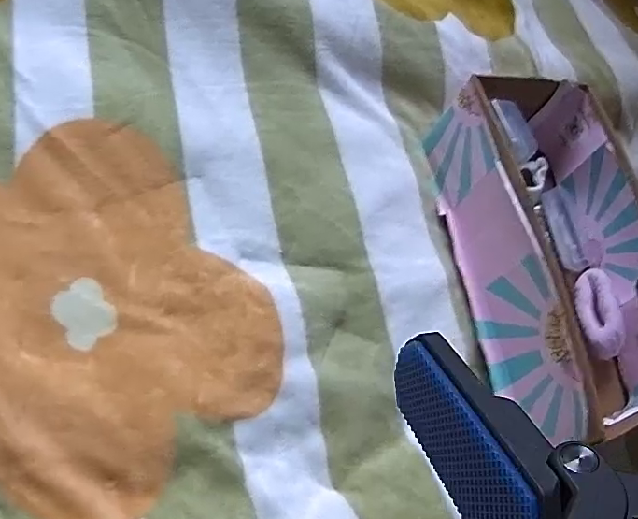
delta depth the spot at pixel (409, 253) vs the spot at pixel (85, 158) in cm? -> It's 8.7 cm deeper.
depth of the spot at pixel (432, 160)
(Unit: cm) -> I'd estimate 54.2 cm.
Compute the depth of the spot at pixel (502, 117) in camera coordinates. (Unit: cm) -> Depth: 48.7 cm.
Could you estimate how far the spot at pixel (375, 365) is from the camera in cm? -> I'd say 44.7 cm.
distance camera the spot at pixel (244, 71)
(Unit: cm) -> Close to 49.1 cm.
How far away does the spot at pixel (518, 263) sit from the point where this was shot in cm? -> The spot at pixel (518, 263) sits about 44.3 cm away.
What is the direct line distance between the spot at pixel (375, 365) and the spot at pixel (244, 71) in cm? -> Around 27.6 cm, point to point.
